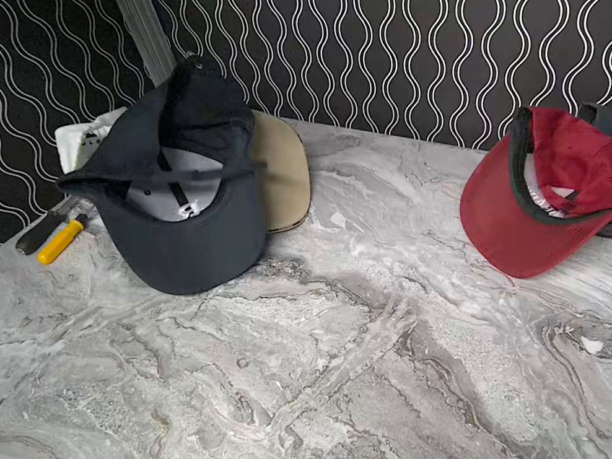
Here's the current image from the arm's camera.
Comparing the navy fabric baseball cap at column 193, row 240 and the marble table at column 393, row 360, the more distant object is the navy fabric baseball cap.
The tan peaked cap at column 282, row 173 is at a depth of 0.66 m.
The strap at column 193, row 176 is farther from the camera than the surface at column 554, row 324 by 0.18 m.
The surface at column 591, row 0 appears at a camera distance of 0.49 m.
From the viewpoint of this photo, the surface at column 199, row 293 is 0.56 m away.
